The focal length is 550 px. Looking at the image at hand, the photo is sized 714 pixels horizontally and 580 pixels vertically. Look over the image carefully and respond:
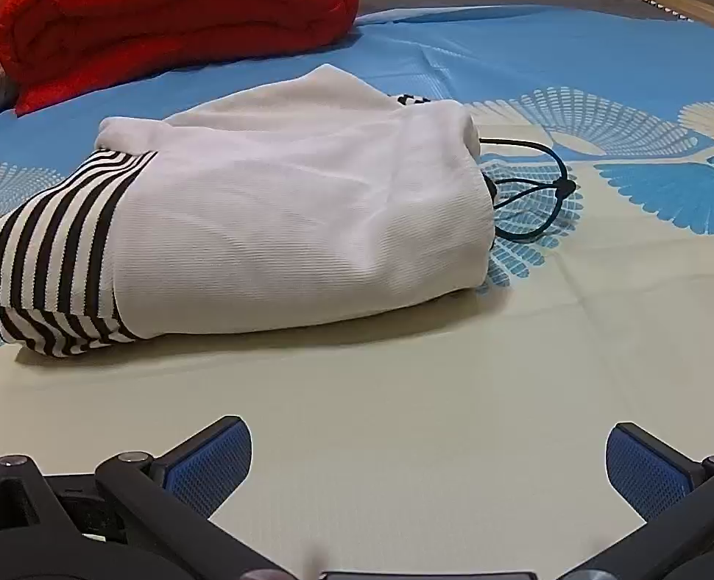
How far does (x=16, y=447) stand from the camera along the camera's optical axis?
0.840 ft

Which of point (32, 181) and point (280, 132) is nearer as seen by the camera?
point (280, 132)

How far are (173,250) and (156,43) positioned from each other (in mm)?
652

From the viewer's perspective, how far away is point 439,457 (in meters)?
0.237

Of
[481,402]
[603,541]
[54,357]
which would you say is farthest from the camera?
[54,357]

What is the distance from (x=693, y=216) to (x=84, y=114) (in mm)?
776

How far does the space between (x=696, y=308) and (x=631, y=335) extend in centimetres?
6.0

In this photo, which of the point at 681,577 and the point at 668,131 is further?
the point at 668,131

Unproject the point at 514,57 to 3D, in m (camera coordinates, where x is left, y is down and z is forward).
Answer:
(-0.224, -0.346, 0.730)

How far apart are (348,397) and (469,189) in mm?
127

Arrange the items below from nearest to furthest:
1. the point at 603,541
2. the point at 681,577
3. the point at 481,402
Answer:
the point at 681,577, the point at 603,541, the point at 481,402

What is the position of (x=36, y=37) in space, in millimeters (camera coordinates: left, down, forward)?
(527, -399, 702)

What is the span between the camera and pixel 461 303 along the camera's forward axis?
12.35 inches

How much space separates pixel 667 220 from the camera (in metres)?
0.371

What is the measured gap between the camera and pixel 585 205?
0.394 meters

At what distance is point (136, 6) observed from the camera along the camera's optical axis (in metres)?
0.703

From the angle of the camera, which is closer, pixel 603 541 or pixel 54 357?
pixel 603 541

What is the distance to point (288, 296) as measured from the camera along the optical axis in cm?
28.4

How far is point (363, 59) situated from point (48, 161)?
45.6 centimetres

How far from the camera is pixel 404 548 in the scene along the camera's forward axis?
204 millimetres

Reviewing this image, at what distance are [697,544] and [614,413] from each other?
0.653ft

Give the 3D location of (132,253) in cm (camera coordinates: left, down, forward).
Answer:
(11.8, -1.9, 27.0)

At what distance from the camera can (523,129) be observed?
519 millimetres
